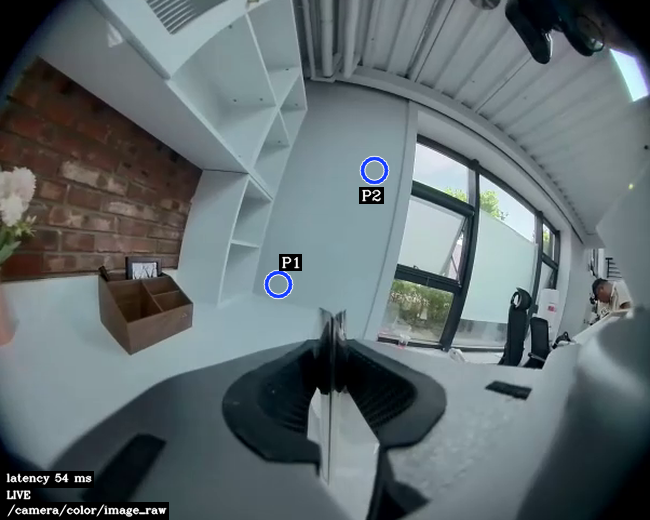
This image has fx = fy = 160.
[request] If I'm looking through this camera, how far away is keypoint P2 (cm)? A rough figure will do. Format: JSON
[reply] {"value_cm": 112}
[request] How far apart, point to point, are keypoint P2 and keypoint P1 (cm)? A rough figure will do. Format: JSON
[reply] {"value_cm": 109}
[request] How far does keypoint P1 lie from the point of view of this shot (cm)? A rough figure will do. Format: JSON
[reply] {"value_cm": 109}
